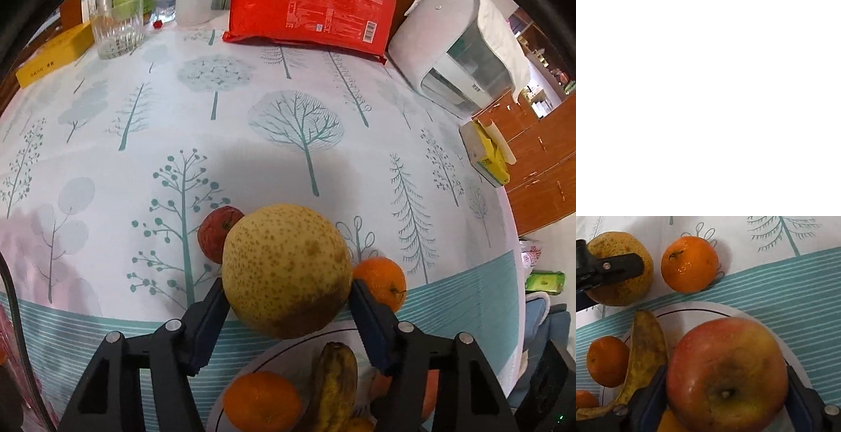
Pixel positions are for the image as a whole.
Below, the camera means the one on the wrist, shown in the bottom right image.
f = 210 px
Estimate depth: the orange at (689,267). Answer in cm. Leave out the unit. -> 13.7
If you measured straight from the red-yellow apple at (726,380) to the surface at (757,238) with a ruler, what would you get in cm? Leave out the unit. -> 12.3
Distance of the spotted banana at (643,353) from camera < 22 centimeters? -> Yes
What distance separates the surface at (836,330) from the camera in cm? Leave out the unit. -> 11.4
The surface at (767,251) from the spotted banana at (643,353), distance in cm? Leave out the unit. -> 12.1
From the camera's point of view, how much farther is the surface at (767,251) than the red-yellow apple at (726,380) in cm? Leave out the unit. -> 6.4
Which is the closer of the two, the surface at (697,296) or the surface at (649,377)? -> surface at (649,377)
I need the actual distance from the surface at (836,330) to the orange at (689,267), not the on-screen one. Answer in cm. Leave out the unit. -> 10.8
